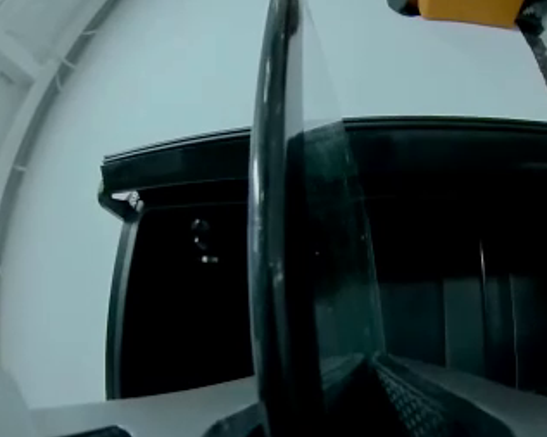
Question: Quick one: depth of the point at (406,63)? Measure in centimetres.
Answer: ~67.3 cm.

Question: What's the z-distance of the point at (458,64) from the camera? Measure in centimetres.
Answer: ~61.0 cm.

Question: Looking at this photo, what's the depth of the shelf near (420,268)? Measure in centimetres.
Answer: ~42.6 cm.

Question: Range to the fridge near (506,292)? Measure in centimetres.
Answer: ~34.0 cm.

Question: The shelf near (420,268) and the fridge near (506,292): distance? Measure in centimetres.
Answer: ~17.9 cm.

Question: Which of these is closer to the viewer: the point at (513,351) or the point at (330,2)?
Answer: The point at (513,351).

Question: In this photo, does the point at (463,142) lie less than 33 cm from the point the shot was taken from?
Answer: Yes.

